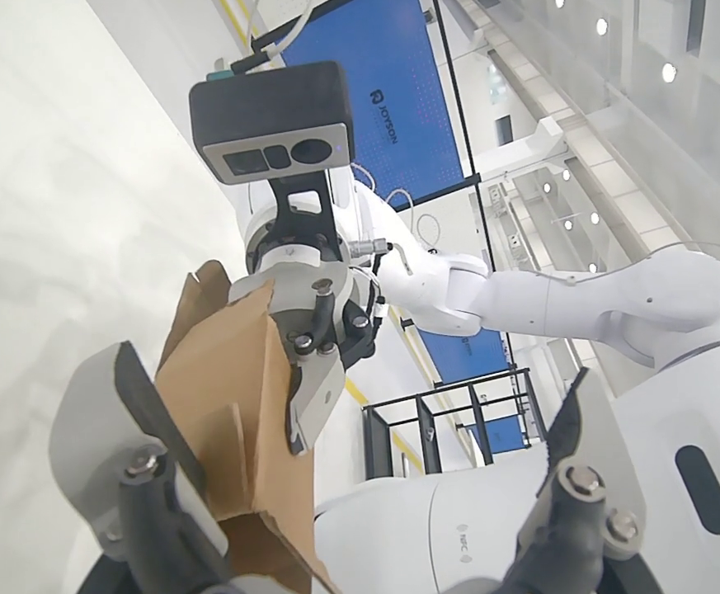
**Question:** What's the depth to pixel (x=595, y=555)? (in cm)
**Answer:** It's roughly 6 centimetres from the lens.

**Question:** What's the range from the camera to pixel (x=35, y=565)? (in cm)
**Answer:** Its depth is about 23 centimetres.

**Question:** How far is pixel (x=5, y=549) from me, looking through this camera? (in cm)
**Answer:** 22 centimetres or so.

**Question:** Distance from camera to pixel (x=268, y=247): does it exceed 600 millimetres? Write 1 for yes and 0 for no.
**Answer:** 0

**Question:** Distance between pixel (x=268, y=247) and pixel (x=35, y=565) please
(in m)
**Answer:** Close to 0.26 metres.

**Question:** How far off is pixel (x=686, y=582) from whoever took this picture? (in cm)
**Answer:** About 25 centimetres.

